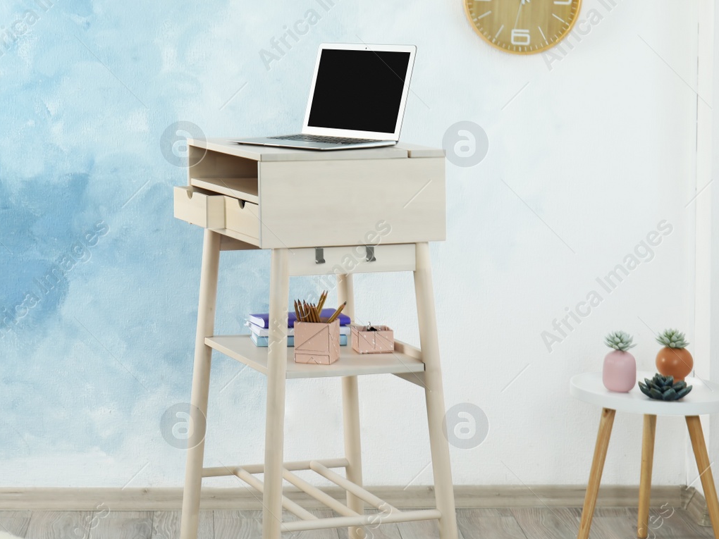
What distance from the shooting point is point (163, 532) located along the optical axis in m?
2.99

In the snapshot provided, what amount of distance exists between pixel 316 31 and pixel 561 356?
3.75ft

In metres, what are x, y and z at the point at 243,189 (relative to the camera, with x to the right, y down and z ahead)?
(-0.27, -0.19, 2.60)

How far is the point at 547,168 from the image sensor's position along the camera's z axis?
3.17 m

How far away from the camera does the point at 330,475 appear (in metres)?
2.67

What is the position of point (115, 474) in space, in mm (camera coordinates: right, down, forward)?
(-685, 577, 3144)

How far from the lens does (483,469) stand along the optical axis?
325 centimetres

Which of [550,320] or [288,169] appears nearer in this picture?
[288,169]

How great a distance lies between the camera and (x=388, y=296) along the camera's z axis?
3179 millimetres

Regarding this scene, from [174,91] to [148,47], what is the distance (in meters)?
0.13

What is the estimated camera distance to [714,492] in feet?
9.08

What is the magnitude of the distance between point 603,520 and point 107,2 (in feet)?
6.43

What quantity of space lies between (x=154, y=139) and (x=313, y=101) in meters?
0.65

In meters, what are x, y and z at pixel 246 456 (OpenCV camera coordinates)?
(-0.32, 0.53, 3.19)

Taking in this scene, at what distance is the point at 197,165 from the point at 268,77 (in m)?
0.51

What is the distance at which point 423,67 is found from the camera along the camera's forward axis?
3109 millimetres

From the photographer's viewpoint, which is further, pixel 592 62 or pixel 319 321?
pixel 592 62

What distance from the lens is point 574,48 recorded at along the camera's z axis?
3.13 m

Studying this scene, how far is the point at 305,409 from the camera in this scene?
3.18m

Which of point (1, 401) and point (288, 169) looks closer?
point (288, 169)

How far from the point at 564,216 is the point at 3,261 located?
1.56 meters
